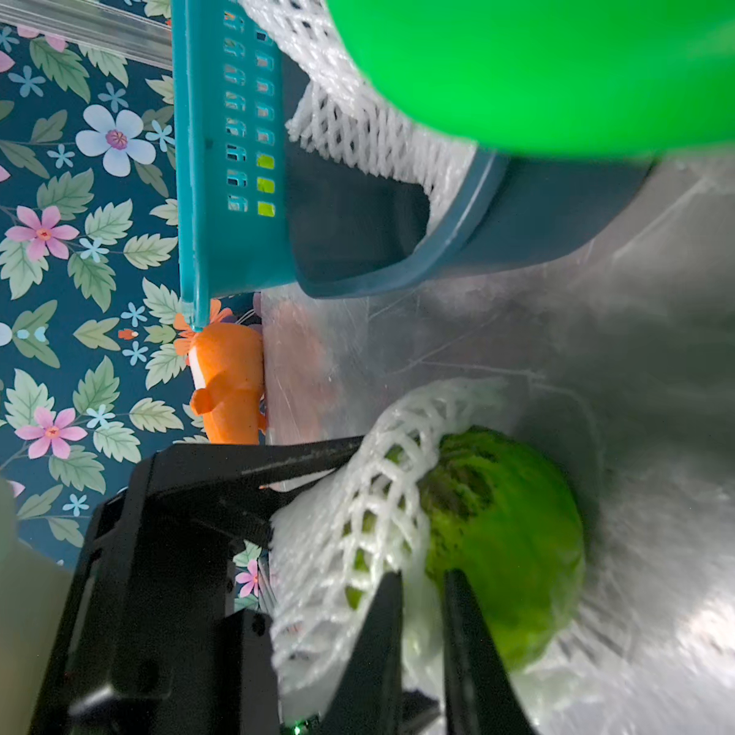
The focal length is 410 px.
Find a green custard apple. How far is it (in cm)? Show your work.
Pixel: (510, 540)
Edges: (437, 461), (572, 613)
Span in the image = sqrt((572 - 437)^2 + (613 - 461)^2) = 203 px
Actual span ≈ 5.3 cm
Distance from the camera = focal length * actual span / span in the image = 410 * 5.3 / 203 = 10.7 cm
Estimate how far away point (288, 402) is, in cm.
49.1
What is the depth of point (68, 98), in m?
0.553
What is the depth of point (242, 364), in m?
0.590
